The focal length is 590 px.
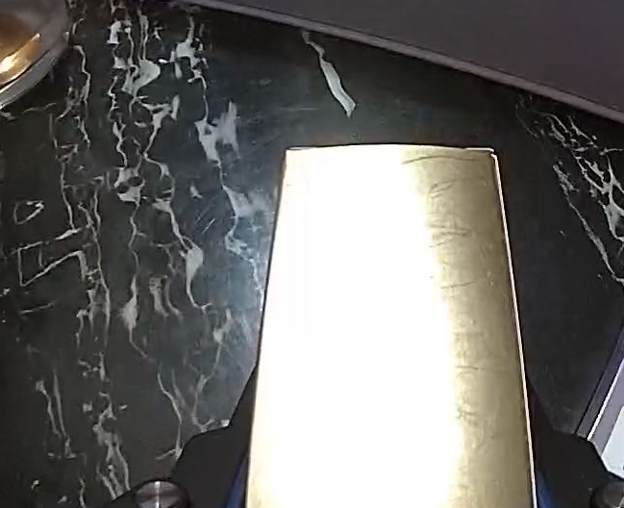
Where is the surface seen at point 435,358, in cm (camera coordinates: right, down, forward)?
(1.9, 1.7, 9.1)

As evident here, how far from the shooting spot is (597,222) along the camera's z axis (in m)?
0.147

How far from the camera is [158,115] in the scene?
186mm

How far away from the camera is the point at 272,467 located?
84 mm

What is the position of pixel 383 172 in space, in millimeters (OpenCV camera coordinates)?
(14, -16, 112)

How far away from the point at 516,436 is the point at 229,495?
4.4 centimetres

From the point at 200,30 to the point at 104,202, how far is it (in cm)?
8.3

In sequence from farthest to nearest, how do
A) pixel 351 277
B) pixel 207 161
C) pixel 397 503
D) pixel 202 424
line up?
pixel 207 161
pixel 202 424
pixel 351 277
pixel 397 503

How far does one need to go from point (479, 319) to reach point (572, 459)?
0.094 ft

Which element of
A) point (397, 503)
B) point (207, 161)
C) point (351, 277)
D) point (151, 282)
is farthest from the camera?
point (207, 161)

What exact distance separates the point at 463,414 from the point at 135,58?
178 mm

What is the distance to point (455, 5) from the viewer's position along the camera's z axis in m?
0.166

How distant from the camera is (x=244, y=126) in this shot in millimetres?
179

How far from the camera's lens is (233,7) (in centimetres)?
21.3

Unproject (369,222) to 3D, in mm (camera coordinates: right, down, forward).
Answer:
(10, -6, 106)

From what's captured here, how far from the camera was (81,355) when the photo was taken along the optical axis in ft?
0.461

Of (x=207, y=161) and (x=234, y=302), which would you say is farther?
(x=207, y=161)

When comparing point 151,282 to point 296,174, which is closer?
point 296,174

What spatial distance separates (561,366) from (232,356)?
0.252 feet

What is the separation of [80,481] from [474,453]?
90 mm

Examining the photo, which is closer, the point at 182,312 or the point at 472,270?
the point at 472,270

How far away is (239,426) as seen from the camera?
0.315 ft

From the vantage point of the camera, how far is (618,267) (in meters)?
0.139
